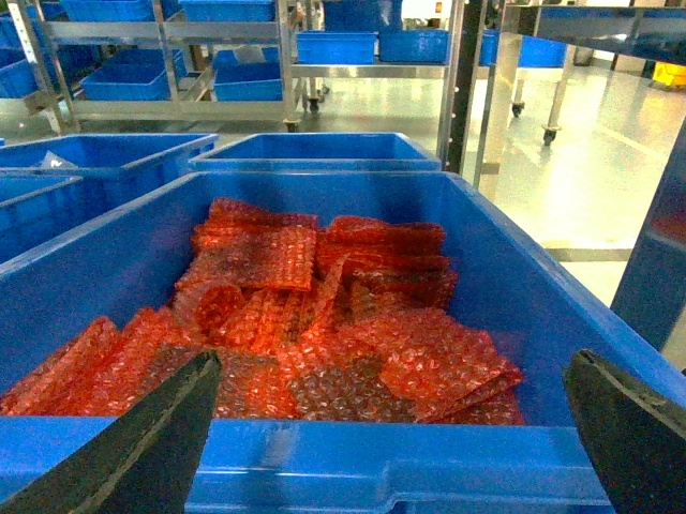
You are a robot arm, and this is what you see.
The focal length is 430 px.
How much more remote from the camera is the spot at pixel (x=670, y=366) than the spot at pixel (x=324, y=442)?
The spot at pixel (x=670, y=366) sits 1.5 in further back.
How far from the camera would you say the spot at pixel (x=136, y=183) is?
I'd say 24.9 in.
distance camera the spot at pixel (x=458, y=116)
Around 31.7 in.
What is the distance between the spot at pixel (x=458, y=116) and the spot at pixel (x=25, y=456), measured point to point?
That's roughly 31.9 in.
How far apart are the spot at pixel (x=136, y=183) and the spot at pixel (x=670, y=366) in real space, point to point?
roughly 26.0 in
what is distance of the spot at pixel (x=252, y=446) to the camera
The spot at pixel (x=252, y=446) sits about 5.2 in away.
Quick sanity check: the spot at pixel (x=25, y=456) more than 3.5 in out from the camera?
Yep.
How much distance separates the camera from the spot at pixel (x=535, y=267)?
Close to 10.5 in.
